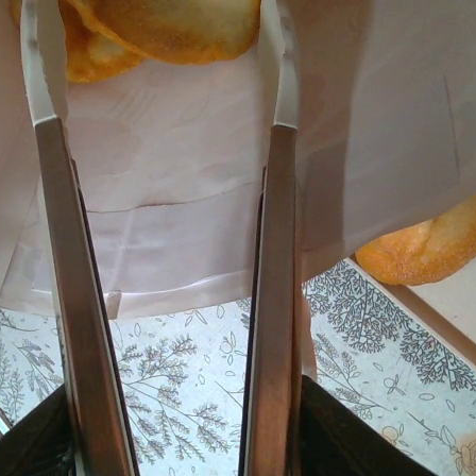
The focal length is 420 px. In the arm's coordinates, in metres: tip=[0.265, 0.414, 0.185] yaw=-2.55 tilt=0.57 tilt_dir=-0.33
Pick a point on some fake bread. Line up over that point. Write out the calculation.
Fake bread: at (426, 252)
Where the gripper would land: (185, 397)
Error right in the picture ≈ 0.070 m
Error up in the picture ≈ 0.031 m
Picture right, in the arm's axes = (cos(yaw), sin(yaw)) = (cos(-2.55), sin(-2.55)) = (-0.830, -0.558)
Picture up, in the arm's axes = (-sin(yaw), cos(yaw)) = (0.558, -0.830)
Move = error right × picture right + error up × picture up = 0.070 × (-0.830, -0.558) + 0.031 × (0.558, -0.830) = (-0.041, -0.065) m
Goal = tip + move = (0.265, 0.414) + (-0.041, -0.065) = (0.224, 0.349) m
Length of the move = √((-0.041)² + (-0.065)²) = 0.077 m
Lined up already (within 0.02 m)? 0.077 ≥ 0.02, so no
